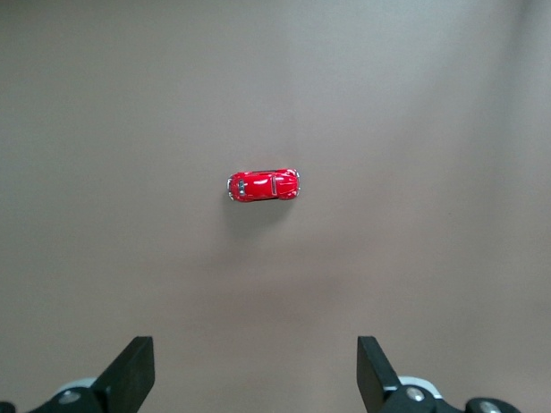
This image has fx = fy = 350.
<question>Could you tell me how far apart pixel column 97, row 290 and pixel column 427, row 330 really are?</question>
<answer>Around 56.3 cm, point to point.</answer>
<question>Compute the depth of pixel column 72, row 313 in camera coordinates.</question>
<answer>Close to 57.9 cm.</answer>
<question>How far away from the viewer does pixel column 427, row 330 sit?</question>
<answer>58.6 cm or so.</answer>
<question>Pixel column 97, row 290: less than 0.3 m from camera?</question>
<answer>No</answer>
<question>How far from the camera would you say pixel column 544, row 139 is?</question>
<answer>It's about 55.1 cm away.</answer>
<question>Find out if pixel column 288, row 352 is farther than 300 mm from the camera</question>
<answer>Yes</answer>
